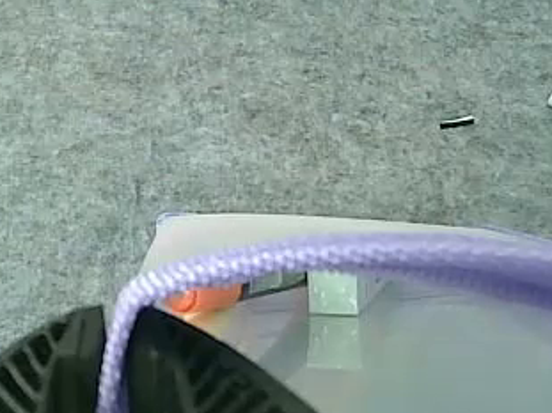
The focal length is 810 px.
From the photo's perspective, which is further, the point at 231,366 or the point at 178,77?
the point at 178,77

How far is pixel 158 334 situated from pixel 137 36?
0.607 ft

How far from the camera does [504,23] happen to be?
0.313 metres

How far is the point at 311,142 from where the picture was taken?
29.0 cm

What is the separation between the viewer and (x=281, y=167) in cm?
28.6

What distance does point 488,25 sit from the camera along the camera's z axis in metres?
0.311

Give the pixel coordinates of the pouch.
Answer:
(457, 374)

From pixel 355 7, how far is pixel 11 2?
0.125m

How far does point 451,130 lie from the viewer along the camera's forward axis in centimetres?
30.0

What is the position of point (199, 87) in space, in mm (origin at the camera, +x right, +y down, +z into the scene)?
(-27, -42, 285)

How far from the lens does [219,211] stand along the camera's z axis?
0.278 m

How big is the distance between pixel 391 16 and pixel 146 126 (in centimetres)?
10.0

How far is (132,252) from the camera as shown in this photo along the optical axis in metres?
0.268

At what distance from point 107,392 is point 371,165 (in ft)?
0.625

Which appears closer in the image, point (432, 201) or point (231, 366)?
point (231, 366)

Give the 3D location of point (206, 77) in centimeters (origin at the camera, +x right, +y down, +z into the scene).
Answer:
(-2.4, -4.6, 28.6)

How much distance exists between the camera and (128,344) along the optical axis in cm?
11.9
